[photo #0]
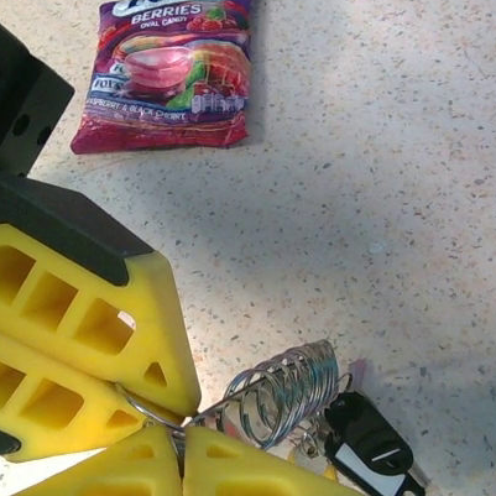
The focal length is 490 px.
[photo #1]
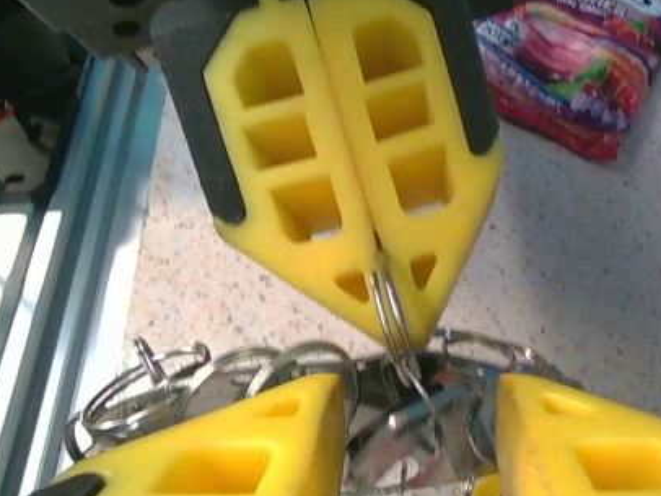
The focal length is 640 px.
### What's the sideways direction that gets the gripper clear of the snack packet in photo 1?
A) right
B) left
B

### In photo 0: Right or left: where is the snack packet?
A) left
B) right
A

